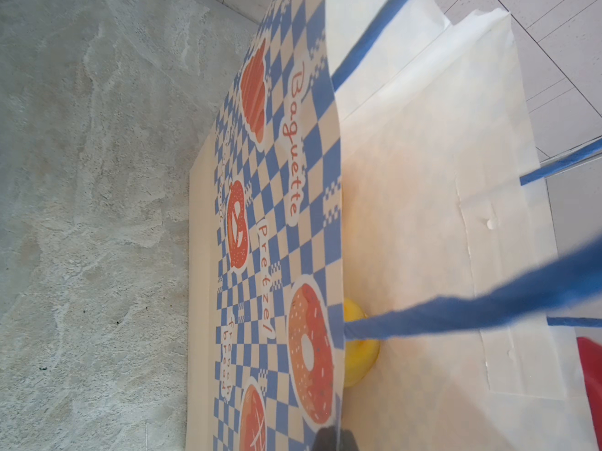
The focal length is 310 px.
What distance lies between the paper bag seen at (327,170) and the tips of the gripper? Report lengths in centimeters.
8 centimeters
